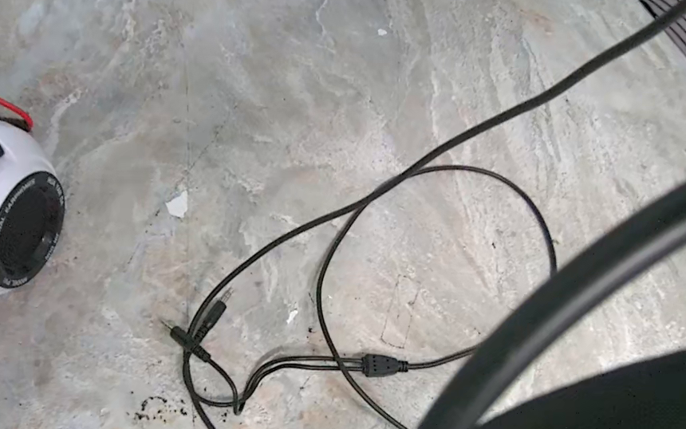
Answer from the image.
### Can you tell if the surface at 388,348 is closer to the camera than the surface at 148,16?
yes

### Looking at this photo, what's the depth of the surface at 604,190?
50.2 centimetres

### quick q: the surface at 209,195 under 20 centimetres from the cam?
no

### need distance the surface at 148,16 to the surface at 209,195
16.0 centimetres

### Checking: how far is the surface at 604,190 from the surface at 388,348?
26.5 centimetres

### how far is it the surface at 92,240 to the surface at 217,131
12.2 centimetres

### Please tell me the depth of the surface at 217,131 as seen from the camera.
43.8 centimetres

### I want to know how far the surface at 92,240 is from the camera.
37.8 centimetres

